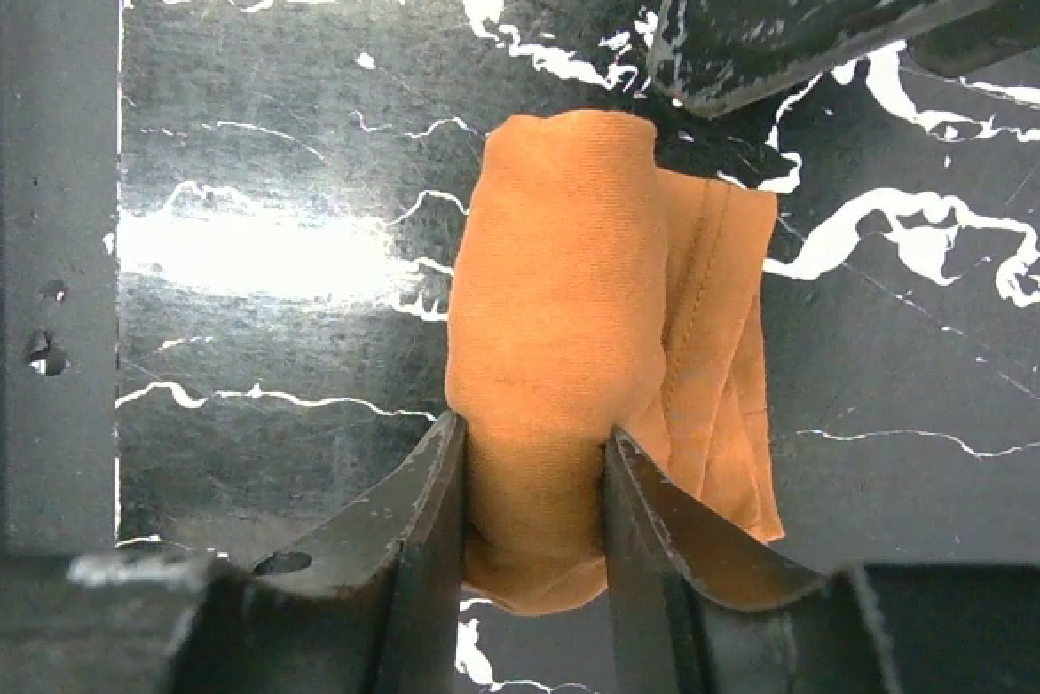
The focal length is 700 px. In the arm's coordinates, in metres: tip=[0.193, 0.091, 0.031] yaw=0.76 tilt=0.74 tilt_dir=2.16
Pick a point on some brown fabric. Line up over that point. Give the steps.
Brown fabric: at (604, 304)
Going straight down, the gripper lands at: (538, 442)
Error right in the image ≈ 0.008 m
Error up in the image ≈ 0.031 m
Image right, in the arm's axes = (cos(yaw), sin(yaw)) = (cos(0.76), sin(0.76)) = (0.725, 0.689)
Image up, in the arm's axes = (-sin(yaw), cos(yaw)) = (-0.689, 0.725)
Move = error right * image right + error up * image up = 0.008 * (0.725, 0.689) + 0.031 * (-0.689, 0.725) = (-0.016, 0.028) m
Target = tip + move = (0.193, 0.091) + (-0.016, 0.028) = (0.177, 0.119) m
Distance to move = sqrt((-0.016)^2 + 0.028^2) = 0.032 m
Lined up to begin with (within 0.02 m)? 0.032 >= 0.02, so no
